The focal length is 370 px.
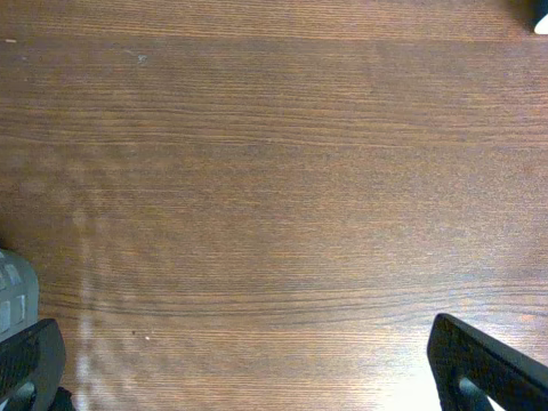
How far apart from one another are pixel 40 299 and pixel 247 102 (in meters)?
0.274

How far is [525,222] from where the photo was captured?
37.5cm

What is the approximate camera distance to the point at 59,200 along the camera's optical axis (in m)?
0.341

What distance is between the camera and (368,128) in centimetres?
36.6

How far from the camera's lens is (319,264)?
14.09 inches

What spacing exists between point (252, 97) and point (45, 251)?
248 millimetres

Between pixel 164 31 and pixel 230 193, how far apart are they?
0.561 ft

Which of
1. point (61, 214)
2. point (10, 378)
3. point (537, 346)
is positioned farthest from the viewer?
point (537, 346)

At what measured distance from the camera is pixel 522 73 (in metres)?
0.380

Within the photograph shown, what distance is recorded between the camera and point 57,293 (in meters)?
0.338

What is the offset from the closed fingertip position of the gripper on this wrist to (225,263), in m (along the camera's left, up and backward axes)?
(0.039, -0.021, -0.256)

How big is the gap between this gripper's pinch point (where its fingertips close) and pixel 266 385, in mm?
290

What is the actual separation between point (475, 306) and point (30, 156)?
0.453 metres

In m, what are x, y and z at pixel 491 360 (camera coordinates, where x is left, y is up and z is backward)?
(-0.042, -0.030, -0.074)

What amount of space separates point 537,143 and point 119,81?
413 millimetres

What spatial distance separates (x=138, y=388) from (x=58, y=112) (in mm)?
276

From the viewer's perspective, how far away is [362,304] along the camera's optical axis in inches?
14.17

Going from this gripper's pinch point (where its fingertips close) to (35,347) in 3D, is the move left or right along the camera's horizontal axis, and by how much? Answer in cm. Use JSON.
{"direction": "left", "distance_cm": 4.8}

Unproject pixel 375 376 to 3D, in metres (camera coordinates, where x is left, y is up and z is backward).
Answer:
(-0.096, -0.163, -0.359)

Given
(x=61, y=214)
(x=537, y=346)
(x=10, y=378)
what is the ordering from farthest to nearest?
1. (x=537, y=346)
2. (x=61, y=214)
3. (x=10, y=378)

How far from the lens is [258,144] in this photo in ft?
1.173

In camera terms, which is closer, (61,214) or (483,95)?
(61,214)

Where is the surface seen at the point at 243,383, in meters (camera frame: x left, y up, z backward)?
(0.029, -0.168, -0.349)

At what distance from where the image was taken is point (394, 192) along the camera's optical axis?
1.200 ft

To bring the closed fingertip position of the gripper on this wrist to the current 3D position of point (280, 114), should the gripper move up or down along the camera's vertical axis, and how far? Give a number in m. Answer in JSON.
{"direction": "up", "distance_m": 0.122}

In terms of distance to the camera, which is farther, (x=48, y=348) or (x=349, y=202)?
(x=349, y=202)
